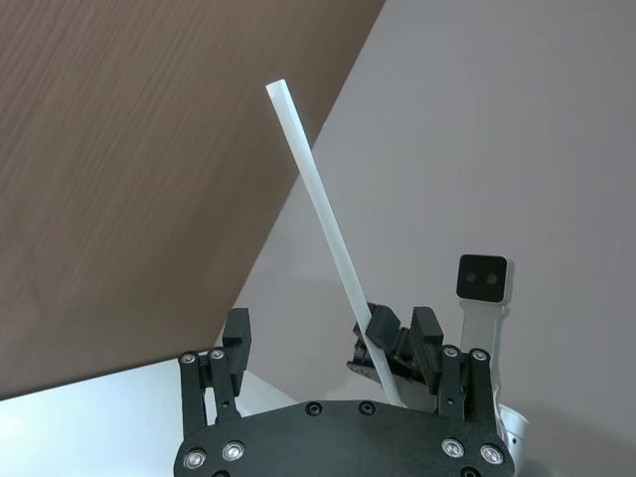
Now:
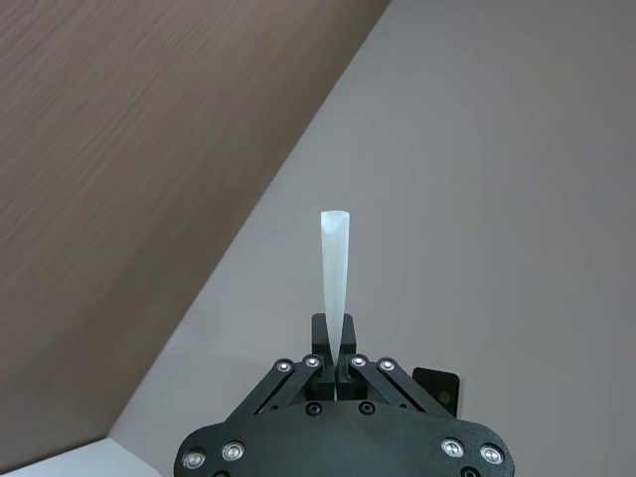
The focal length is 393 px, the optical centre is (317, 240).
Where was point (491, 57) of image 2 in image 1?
out of view
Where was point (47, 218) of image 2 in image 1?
[126, 151]
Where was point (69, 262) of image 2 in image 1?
[151, 192]
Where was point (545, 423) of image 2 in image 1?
[633, 327]
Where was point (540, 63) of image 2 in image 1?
out of view
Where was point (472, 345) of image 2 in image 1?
[549, 251]
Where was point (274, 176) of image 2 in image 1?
[334, 101]
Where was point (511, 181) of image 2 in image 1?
[598, 67]
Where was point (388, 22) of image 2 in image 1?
out of view
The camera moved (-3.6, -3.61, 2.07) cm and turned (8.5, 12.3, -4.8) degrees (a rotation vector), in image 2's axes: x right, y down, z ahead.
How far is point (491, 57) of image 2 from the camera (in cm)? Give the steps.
Same point in image 1: out of view, so can't triangulate
Estimated depth: about 83.2 cm
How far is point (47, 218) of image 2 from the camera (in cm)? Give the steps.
Same point in image 1: (126, 151)
Lens distortion: small
Without the rotation = (126, 151) rotated by (-8.5, -12.3, 4.8) degrees = (22, 182)
Shift in y = 182 - 218 = -36 px
Pixels from centre = 182 - 240 = -58 px
Depth = (focal length * move down - pixels from centre * move ahead) / shift = (393 * (-3.61) - (-58) * 2.07) / (-36) = (-1418.73 - (-120.06)) / (-36) = -1298.67 / (-36) = 36.1 cm
